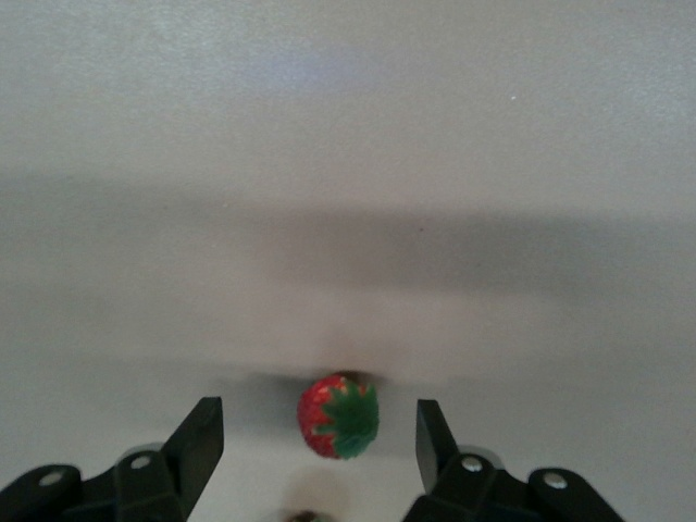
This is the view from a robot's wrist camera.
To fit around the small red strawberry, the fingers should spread 1.2 inches.
